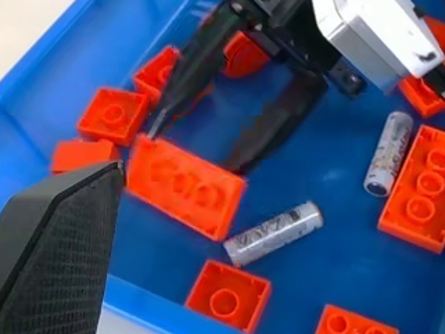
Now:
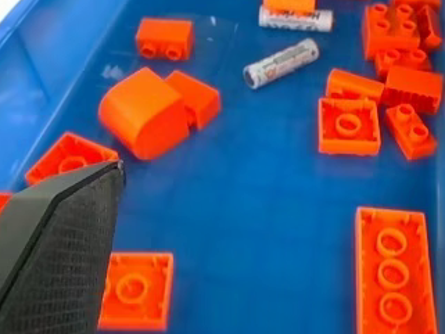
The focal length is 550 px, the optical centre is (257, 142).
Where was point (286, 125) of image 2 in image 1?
hidden
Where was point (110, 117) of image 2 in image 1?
hidden
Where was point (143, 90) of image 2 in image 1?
hidden
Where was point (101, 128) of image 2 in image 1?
hidden
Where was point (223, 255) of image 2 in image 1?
[285, 160]
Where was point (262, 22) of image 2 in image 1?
out of view
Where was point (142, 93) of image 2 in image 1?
hidden
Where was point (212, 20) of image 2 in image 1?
out of view
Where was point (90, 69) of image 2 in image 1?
out of view
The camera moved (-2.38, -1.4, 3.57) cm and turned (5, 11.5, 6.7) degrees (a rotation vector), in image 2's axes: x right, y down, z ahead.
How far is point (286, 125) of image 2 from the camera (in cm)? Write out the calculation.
Same point in image 1: hidden, so can't triangulate
Estimated depth ≈ 28.2 cm
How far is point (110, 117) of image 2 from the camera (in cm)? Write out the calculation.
Same point in image 1: hidden, so can't triangulate
Estimated depth ≈ 25.9 cm
